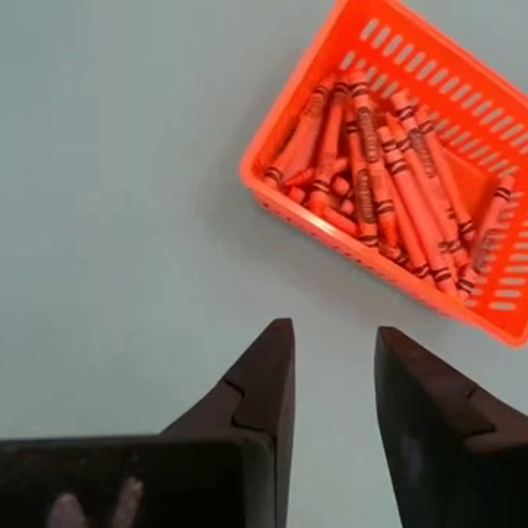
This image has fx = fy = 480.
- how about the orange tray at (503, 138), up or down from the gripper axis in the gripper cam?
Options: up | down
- up
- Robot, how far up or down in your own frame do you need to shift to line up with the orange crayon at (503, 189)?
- Up 0.002 metres.
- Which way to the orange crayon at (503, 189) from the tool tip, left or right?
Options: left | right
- right
